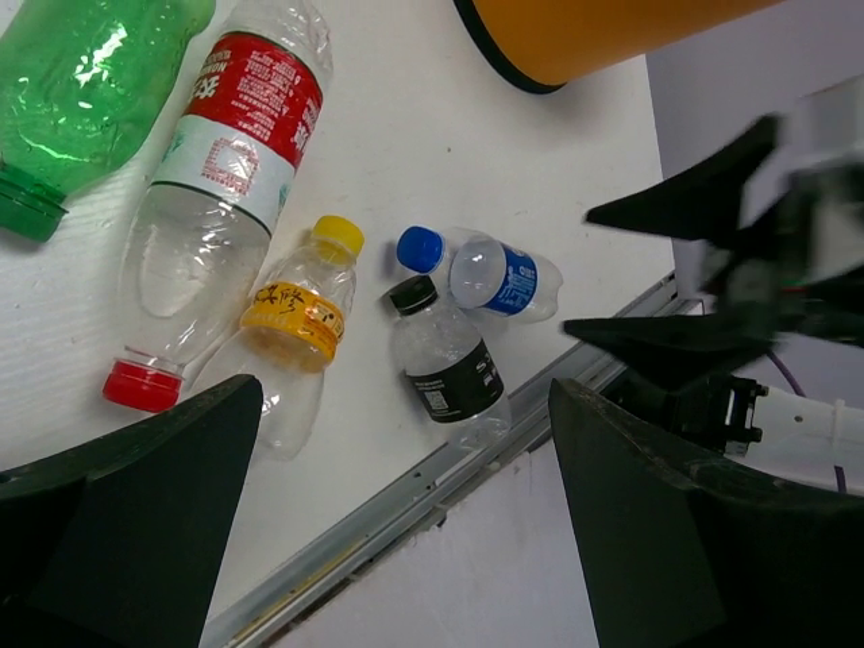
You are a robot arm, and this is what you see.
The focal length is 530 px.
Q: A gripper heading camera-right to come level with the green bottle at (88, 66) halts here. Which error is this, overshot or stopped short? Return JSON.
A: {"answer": "overshot"}
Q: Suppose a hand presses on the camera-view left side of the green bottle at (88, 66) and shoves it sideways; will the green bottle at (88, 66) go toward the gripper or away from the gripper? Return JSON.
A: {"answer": "toward the gripper"}
